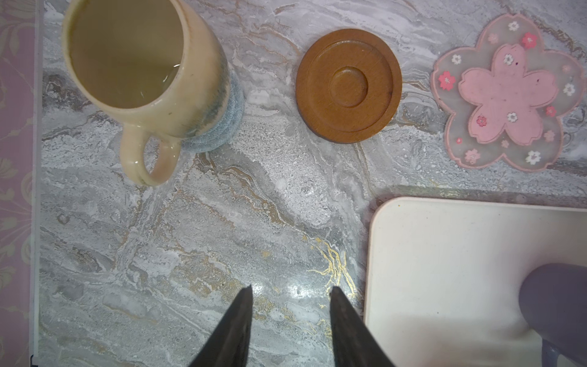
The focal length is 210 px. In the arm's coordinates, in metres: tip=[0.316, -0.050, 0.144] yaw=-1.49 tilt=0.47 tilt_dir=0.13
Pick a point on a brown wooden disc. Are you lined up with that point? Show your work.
Brown wooden disc: at (349, 73)
Spot straight below the gripper: (292, 229)
Gap right in the image ≈ 0.061 m
Gap up in the image ≈ 0.156 m
Image right, in the arm's axes = (cos(yaw), sin(yaw)) = (cos(-1.49), sin(-1.49)) = (0.081, -0.997)
Image up, in the arm's axes = (-sin(yaw), cos(yaw)) = (0.997, 0.081)
Move = gap right · image right + gap up · image up = 0.061 · (0.081, -0.997) + 0.156 · (0.997, 0.081) = (0.160, -0.048) m
Goal = tip + move = (0.316, -0.050) + (0.160, -0.048) = (0.476, -0.098) m
Length of the move = √(0.160² + (-0.048)²) = 0.167 m
Lined up (within 0.02 m)? 0.167 ≥ 0.02, so no
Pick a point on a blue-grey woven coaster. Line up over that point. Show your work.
Blue-grey woven coaster: at (204, 143)
Spot straight below the gripper: (292, 229)
Gap right in the image ≈ -0.094 m
Gap up in the image ≈ 0.088 m
Image right, in the arm's axes = (cos(yaw), sin(yaw)) = (cos(-1.49), sin(-1.49)) = (0.081, -0.997)
Image up, in the arm's axes = (-sin(yaw), cos(yaw)) = (0.997, 0.081)
Move = gap right · image right + gap up · image up = -0.094 · (0.081, -0.997) + 0.088 · (0.997, 0.081) = (0.080, 0.101) m
Goal = tip + move = (0.316, -0.050) + (0.080, 0.101) = (0.396, 0.051) m
Length of the move = √(0.080² + 0.101²) = 0.129 m
Already lined up (within 0.02 m)? 0.129 ≥ 0.02, so no
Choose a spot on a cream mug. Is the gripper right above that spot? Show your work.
Cream mug: at (145, 59)
Spot straight below the gripper: (292, 229)
Gap right in the image ≈ -0.131 m
Gap up in the image ≈ 0.151 m
Image right, in the arm's axes = (cos(yaw), sin(yaw)) = (cos(-1.49), sin(-1.49)) = (0.081, -0.997)
Image up, in the arm's axes = (-sin(yaw), cos(yaw)) = (0.997, 0.081)
Move = gap right · image right + gap up · image up = -0.131 · (0.081, -0.997) + 0.151 · (0.997, 0.081) = (0.140, 0.143) m
Goal = tip + move = (0.316, -0.050) + (0.140, 0.143) = (0.456, 0.093) m
Length of the move = √(0.140² + 0.143²) = 0.200 m
Lined up (within 0.02 m)? 0.200 ≥ 0.02, so no
